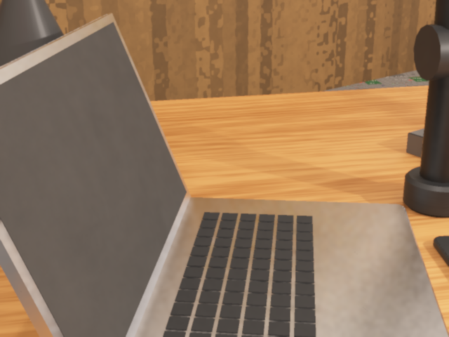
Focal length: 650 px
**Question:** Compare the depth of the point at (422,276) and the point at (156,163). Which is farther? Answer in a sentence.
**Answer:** Looking at the point at (422,276) and the point at (156,163), the one further back is the point at (156,163).

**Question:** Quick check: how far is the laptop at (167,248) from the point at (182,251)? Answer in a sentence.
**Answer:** Between the laptop at (167,248) and the point at (182,251), the distance is 1.4 centimetres.

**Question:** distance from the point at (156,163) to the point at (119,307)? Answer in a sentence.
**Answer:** The real-world distance between the point at (156,163) and the point at (119,307) is approximately 20.2 centimetres.

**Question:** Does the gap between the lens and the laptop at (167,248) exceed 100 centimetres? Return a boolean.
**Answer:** False

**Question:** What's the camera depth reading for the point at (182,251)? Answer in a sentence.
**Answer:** From the viewpoint of this photo, the point at (182,251) is 59.8 centimetres away.

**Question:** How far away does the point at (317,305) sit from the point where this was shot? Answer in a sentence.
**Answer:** The estimated depth of the point at (317,305) from the camera is 51.3 centimetres.

